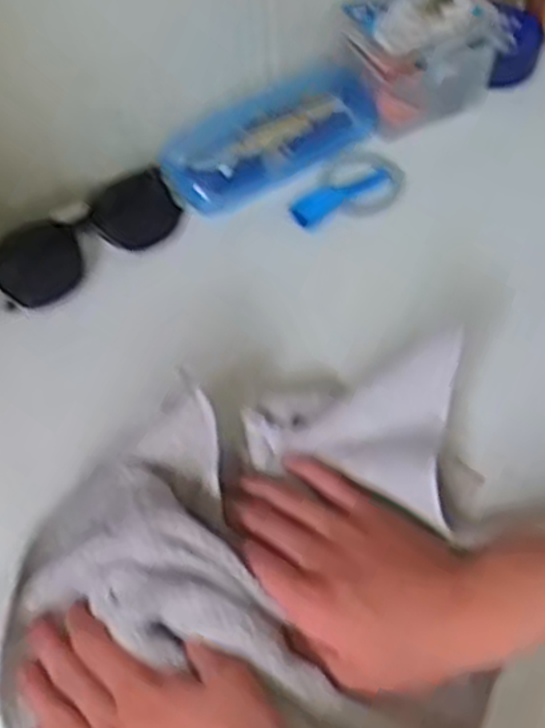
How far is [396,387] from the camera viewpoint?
1.866 ft

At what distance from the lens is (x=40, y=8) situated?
654 mm

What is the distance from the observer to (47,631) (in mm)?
516

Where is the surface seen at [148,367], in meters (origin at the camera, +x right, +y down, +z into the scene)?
(-0.084, 0.002, 0.660)

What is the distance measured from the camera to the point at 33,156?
2.320ft

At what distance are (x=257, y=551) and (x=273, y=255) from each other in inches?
11.07

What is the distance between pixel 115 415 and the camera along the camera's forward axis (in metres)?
0.646

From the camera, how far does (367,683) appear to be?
1.554ft

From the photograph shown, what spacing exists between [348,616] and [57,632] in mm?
156

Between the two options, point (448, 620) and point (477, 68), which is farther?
point (477, 68)

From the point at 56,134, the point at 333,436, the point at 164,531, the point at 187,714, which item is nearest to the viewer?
the point at 187,714

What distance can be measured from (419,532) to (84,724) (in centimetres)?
19.7

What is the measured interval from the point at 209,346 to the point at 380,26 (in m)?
0.260

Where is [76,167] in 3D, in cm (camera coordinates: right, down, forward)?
(-14.4, -14.6, 72.2)

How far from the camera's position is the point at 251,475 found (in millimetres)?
550

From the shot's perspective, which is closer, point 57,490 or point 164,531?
point 164,531

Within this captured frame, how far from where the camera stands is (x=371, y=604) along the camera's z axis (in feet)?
1.562

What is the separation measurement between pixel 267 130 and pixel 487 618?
373mm

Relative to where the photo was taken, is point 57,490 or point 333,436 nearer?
point 333,436

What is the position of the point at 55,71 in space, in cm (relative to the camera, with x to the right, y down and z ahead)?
(-15.1, -20.5, 68.2)

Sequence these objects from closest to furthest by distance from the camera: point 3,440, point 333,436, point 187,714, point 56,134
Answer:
1. point 187,714
2. point 333,436
3. point 3,440
4. point 56,134

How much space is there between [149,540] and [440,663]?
15.8 cm

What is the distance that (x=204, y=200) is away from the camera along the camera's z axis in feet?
2.239
